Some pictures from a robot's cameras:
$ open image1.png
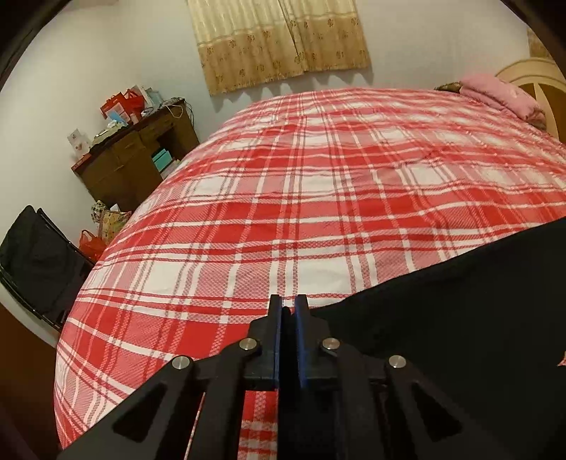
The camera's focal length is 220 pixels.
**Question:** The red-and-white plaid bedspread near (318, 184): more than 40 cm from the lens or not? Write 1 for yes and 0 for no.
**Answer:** 0

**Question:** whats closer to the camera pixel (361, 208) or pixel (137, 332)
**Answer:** pixel (137, 332)

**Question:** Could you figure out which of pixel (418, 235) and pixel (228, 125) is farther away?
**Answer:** pixel (228, 125)

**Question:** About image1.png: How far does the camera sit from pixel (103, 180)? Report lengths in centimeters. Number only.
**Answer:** 115.0

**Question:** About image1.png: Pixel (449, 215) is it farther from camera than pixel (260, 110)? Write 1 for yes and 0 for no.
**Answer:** 0

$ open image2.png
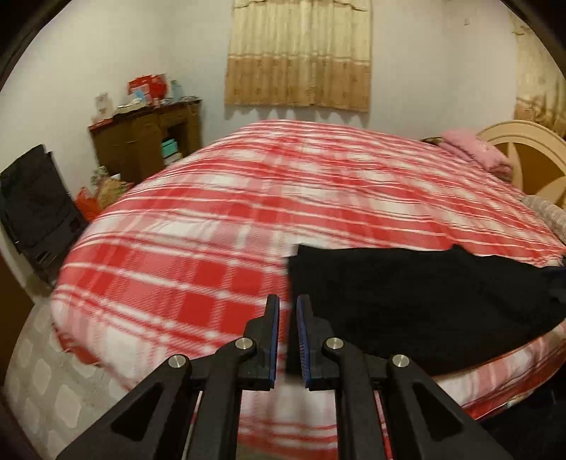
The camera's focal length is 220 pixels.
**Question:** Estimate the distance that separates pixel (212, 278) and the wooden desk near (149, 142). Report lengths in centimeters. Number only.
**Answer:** 172.3

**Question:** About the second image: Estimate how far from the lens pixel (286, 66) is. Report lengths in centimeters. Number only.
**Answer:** 163.4

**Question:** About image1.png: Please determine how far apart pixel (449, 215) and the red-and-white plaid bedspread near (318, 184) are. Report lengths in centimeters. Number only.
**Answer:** 17.3

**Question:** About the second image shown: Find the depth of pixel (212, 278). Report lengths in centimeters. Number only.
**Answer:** 19.9

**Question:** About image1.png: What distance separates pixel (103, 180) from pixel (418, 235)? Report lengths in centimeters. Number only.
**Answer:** 183.4

